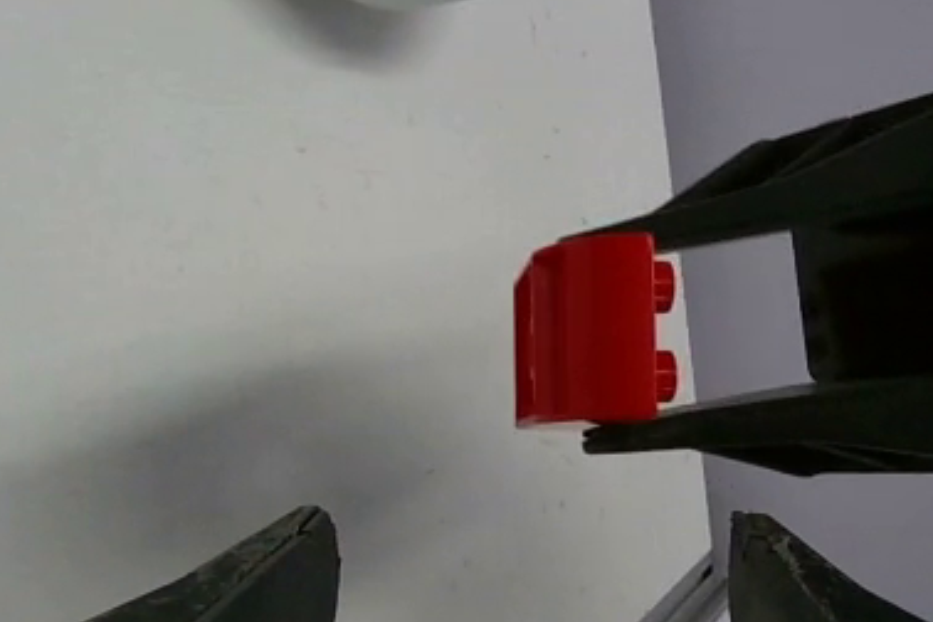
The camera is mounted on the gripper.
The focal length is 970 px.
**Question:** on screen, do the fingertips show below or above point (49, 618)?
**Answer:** above

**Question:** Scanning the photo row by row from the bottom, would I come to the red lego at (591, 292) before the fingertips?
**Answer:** no

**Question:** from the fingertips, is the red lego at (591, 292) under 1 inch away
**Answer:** no

